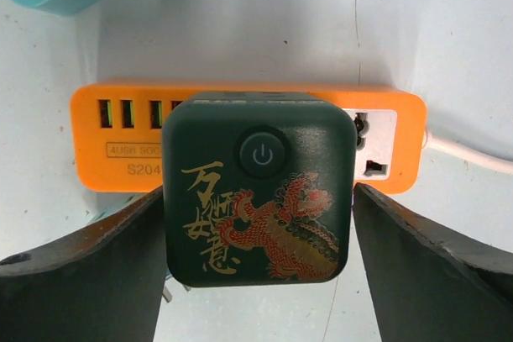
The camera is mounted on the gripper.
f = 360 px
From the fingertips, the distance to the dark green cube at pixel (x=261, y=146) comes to 55 millimetres.
